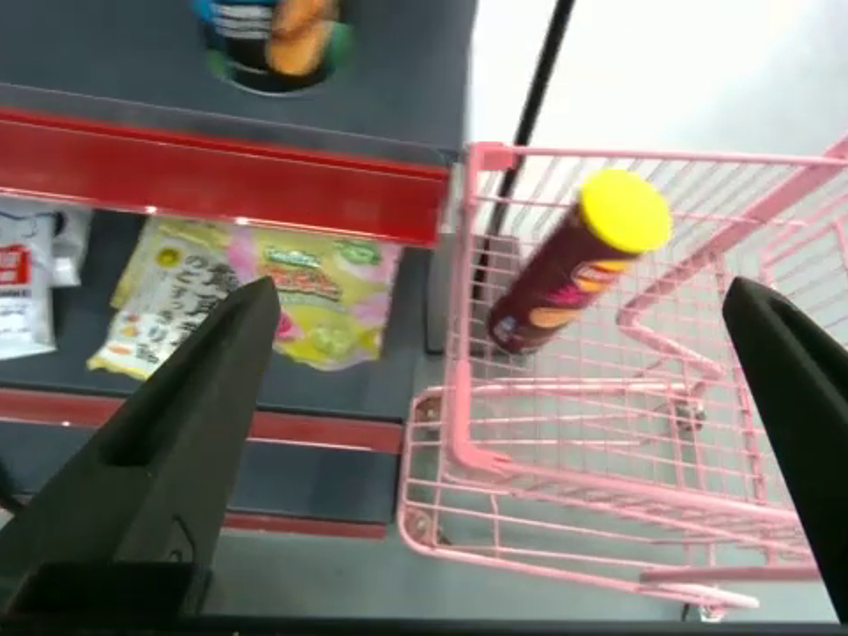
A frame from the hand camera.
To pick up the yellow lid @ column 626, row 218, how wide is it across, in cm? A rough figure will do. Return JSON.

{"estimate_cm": 7}

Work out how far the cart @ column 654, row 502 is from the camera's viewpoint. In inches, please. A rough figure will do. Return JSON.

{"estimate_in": 17}

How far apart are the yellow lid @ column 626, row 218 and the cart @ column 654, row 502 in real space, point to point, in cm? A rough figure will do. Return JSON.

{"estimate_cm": 21}

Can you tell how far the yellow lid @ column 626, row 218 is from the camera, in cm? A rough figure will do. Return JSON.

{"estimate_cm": 41}

